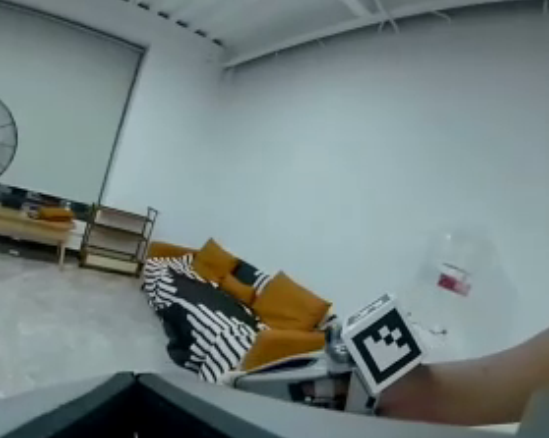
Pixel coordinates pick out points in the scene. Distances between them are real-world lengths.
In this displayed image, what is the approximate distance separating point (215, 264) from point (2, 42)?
3280 millimetres

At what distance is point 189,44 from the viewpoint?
3.205 m

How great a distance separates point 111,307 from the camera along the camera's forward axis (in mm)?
2099

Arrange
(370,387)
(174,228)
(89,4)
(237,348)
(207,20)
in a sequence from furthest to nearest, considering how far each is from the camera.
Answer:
(174,228)
(207,20)
(89,4)
(237,348)
(370,387)

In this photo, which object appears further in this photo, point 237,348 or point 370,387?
point 237,348

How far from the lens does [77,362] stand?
4.235 feet

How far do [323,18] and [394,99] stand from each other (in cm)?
111.3

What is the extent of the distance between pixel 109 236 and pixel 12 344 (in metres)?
1.944

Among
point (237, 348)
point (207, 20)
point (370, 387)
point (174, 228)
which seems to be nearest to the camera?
point (370, 387)

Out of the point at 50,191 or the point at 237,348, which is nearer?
the point at 237,348

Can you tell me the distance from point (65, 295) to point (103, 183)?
63.03 inches

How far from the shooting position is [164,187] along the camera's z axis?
3.353m

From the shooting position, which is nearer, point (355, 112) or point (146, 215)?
point (355, 112)

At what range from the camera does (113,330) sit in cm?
179.0

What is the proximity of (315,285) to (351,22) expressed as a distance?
6.589 feet

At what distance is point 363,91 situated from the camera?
233.1 cm

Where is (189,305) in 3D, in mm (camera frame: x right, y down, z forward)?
(-563, 620, 2011)

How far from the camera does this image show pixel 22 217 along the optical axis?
6.568 feet

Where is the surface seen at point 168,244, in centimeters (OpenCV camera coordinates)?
(-103.8, 26.0, 285.4)

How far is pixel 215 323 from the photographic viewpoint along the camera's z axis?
185.5 cm

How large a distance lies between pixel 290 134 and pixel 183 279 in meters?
1.607

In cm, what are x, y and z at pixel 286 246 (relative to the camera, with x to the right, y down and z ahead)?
(10.0, 22.4, 255.9)

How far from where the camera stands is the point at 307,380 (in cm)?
29.7
